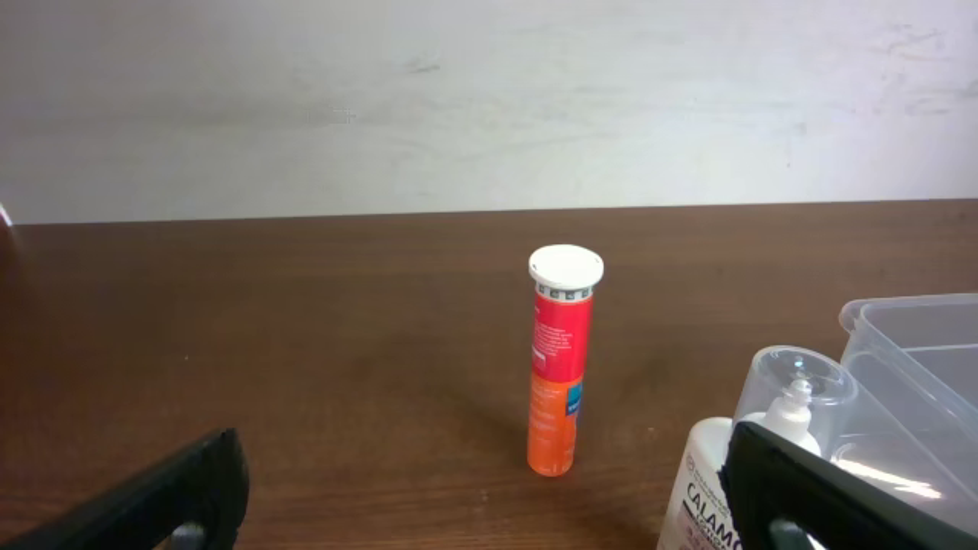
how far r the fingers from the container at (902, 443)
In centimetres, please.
Looks like 25.7 centimetres.
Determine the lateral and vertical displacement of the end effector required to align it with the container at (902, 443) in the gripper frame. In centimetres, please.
It's 20.4 centimetres right and 10.9 centimetres down.
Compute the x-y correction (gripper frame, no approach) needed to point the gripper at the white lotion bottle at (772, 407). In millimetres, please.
It's 102 millimetres right and 48 millimetres down.
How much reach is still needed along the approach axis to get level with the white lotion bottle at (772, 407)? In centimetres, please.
6.8 centimetres forward.
